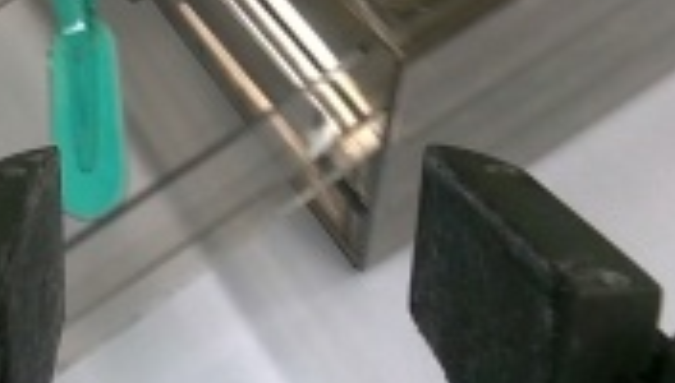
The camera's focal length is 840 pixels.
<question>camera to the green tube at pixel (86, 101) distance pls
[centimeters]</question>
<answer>~16.1cm.</answer>
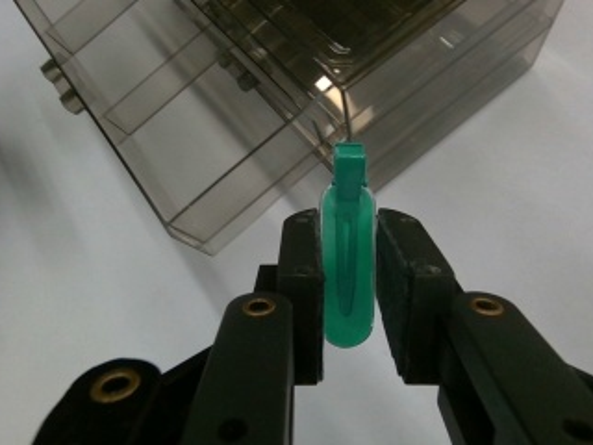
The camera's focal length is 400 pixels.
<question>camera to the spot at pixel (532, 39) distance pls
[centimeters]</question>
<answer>~20.1cm.</answer>
